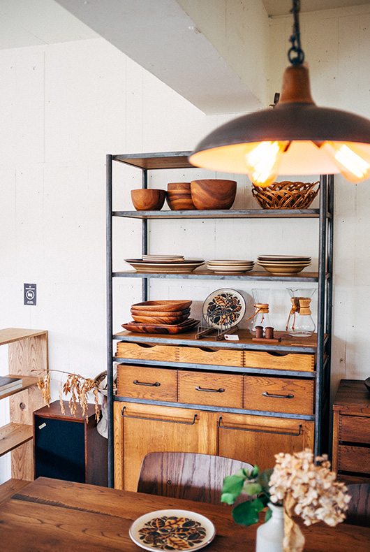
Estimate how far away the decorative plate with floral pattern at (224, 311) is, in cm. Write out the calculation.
Opposite edges: (202, 308), (246, 308)
Physical size ≈ 24.4 cm
Size in the image = 246 - 202 = 44 px
Focal length ≈ 500 px
Distance from the camera = focal length * physical size / size in the image = 500 * 24.4 / 44 = 277.3 cm
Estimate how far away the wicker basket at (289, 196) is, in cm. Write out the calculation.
Opposite edges: (251, 192), (318, 192)
Physical size ≈ 32.1 cm
Size in the image = 318 - 251 = 67 px
Distance from the camera = focal length * physical size / size in the image = 500 * 32.1 / 67 = 239.6 cm
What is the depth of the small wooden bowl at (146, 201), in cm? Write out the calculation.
Opposite edges: (130, 197), (165, 197)
Physical size ≈ 18.4 cm
Size in the image = 165 - 130 = 35 px
Distance from the camera = focal length * physical size / size in the image = 500 * 18.4 / 35 = 262.9 cm
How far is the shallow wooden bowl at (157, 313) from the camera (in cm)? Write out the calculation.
Opposite edges: (131, 313), (190, 311)
Physical size ≈ 31.0 cm
Size in the image = sqrt((190 - 131)^2 + (313 - 311)^2) = 59 px
Distance from the camera = focal length * physical size / size in the image = 500 * 31.0 / 59 = 262.7 cm
